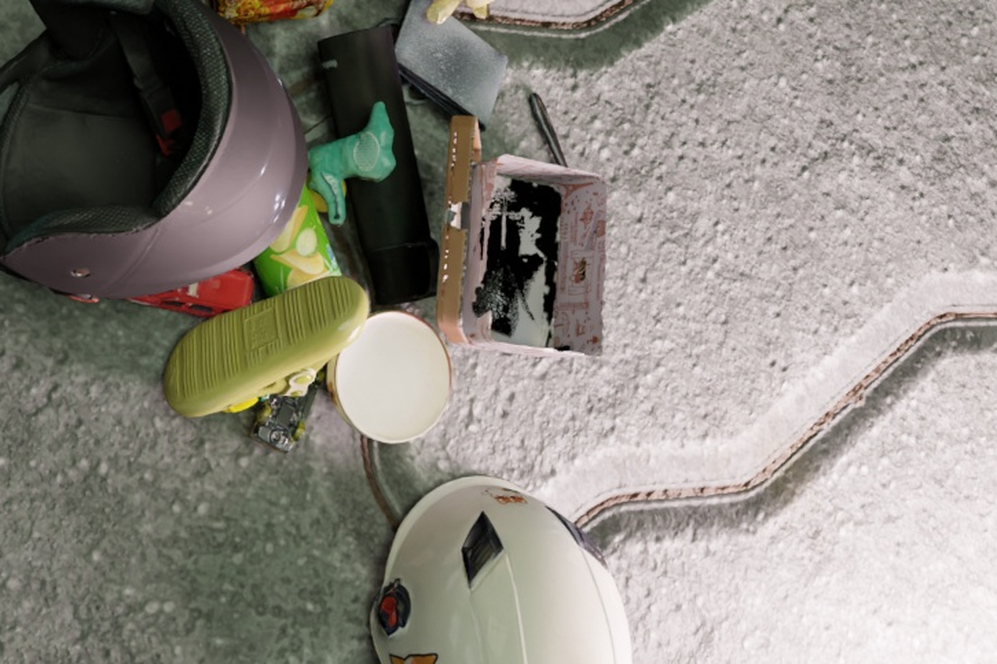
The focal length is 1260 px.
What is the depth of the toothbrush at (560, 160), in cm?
124.4
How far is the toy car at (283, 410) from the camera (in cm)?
108.3
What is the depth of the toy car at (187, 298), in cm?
105.7
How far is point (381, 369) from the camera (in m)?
1.076
